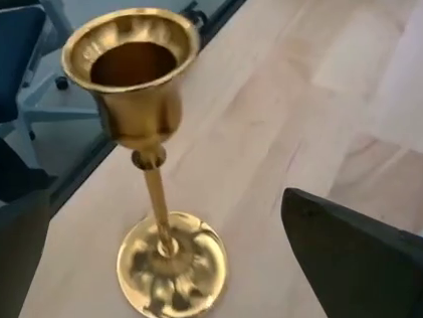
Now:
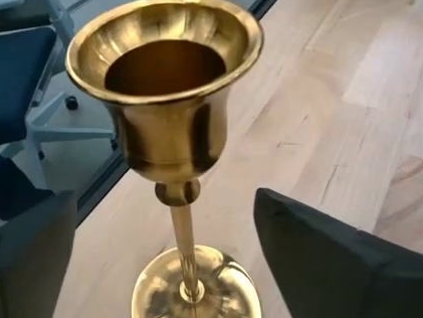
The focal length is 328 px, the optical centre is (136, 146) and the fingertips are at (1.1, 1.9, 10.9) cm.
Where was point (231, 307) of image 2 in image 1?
[201, 263]
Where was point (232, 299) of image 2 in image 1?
[202, 257]
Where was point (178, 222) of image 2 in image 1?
[151, 187]
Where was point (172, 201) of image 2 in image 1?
[145, 165]
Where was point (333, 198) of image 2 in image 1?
[295, 170]
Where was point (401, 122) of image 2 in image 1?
[360, 104]
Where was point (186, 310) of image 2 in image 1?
[163, 263]
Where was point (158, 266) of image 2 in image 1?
[140, 230]
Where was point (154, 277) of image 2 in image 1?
[136, 239]
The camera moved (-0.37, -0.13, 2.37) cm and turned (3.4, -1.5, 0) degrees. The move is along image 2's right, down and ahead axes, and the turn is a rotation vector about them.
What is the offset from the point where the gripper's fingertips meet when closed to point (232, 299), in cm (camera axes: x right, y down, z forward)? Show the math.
In image 1: (202, 257)
Lens distortion: small
With the camera's turn undone = (202, 257) rotated by (-3.4, 1.5, 0) degrees = (213, 280)
Parallax in x = 213 - 232 = -19 px
Pixels from centre = 213 - 136 = 77 px
Depth = (focal length · move right - pixels from centre · move ahead) / parallax = (328 · (-0.37) - 77 · 2.37) / (-19) = (-121.36 - 182.49) / (-19) = -303.85 / (-19) = 16.0 cm
Right of the camera = (x - centre x) · depth / focal length = (232 - 136) · 16.0 / 328 = 4.7 cm
Down from the camera = (y - centre y) · depth / focal length = (299 - 146) · 16.0 / 328 = 7.5 cm
Offset = (right, down, depth) - fingertips = (4.7, 7.5, 16.0) - (1.1, 1.9, 10.9) = (3.6, 5.6, 5.1) cm
Between the fingers? no
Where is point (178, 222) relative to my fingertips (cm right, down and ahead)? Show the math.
In image 1: (151, 187)
Lens distortion: small
With the camera's turn undone = (151, 187) rotated by (-3.4, 1.5, 0) degrees = (160, 207)
Parallax in x = 160 - 178 = -18 px
Pixels from centre = 160 - 136 = 24 px
Depth = (focal length · move right - pixels from centre · move ahead) / parallax = (328 · (-0.37) - 24 · 2.37) / (-18) = (-121.36 - 56.88) / (-18) = -178.24 / (-18) = 9.9 cm
Right of the camera = (x - centre x) · depth / focal length = (178 - 136) · 9.9 / 328 = 1.3 cm
Down from the camera = (y - centre y) · depth / focal length = (222 - 146) · 9.9 / 328 = 2.3 cm
Offset = (right, down, depth) - fingertips = (1.3, 2.3, 9.9) - (1.1, 1.9, 10.9) = (0.2, 0.4, -1.0) cm
Between the fingers? yes
